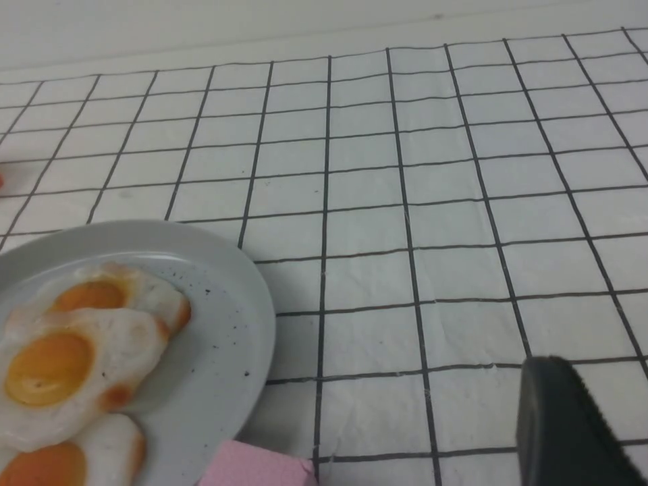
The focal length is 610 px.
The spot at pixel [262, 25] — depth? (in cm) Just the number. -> 53.4
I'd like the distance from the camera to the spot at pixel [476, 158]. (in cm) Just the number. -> 37.8
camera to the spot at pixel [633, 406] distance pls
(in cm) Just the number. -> 23.9
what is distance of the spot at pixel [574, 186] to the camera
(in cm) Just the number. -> 34.5
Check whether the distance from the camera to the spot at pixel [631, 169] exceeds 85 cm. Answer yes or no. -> No
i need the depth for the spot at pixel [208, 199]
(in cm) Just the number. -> 38.2
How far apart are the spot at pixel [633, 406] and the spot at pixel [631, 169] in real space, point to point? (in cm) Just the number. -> 16.5
